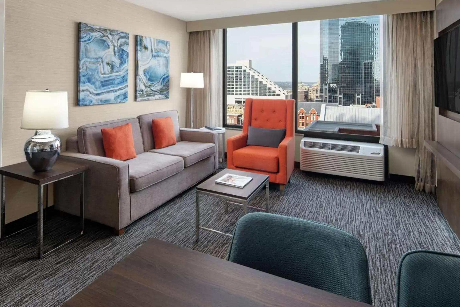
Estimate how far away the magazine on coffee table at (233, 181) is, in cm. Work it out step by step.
Opposite edges: (214, 182), (252, 178)
Real span ≈ 35.0 cm
Apparent span = √((252 − 214)² + (182 − 178)²) = 38 px
Focal length ≈ 310 px
Depth = focal length × real span ÷ apparent span = 310 × 35.0 ÷ 38 = 285.5 cm
